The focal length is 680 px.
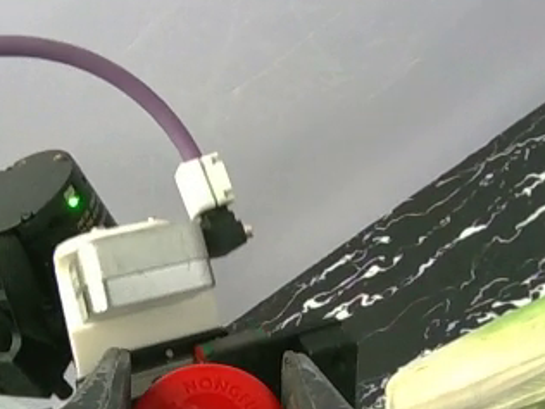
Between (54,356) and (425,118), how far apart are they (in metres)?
0.599

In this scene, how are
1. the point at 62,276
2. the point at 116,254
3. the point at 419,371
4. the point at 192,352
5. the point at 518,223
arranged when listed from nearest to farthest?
the point at 116,254 → the point at 62,276 → the point at 192,352 → the point at 419,371 → the point at 518,223

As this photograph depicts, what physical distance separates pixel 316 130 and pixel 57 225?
53.9cm

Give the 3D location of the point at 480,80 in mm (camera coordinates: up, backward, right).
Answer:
(142, -826, 241)

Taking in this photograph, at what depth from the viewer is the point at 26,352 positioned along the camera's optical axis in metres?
0.324

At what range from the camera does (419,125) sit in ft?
2.710

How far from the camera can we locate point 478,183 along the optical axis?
0.766 meters

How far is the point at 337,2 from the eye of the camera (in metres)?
0.745

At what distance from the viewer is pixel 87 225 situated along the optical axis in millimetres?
289

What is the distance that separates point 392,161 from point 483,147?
10.4 centimetres

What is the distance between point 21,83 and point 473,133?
0.515 meters

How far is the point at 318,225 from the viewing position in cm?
83.7

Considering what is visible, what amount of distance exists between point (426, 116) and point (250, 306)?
30.6cm

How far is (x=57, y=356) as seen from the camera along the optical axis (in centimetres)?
33.1

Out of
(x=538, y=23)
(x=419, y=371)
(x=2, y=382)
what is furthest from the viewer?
(x=538, y=23)

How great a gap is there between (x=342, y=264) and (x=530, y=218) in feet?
0.675

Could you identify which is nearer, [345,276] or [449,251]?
[449,251]

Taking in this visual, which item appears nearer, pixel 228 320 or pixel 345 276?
pixel 345 276

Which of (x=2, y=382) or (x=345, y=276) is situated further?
(x=345, y=276)

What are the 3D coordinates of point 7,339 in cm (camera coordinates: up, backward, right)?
(-6.9, -33.6, -13.7)

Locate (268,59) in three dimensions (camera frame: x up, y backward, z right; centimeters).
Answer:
(15.3, -74.6, -0.6)

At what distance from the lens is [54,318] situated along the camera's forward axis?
11.85 inches

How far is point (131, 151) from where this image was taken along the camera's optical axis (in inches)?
29.13
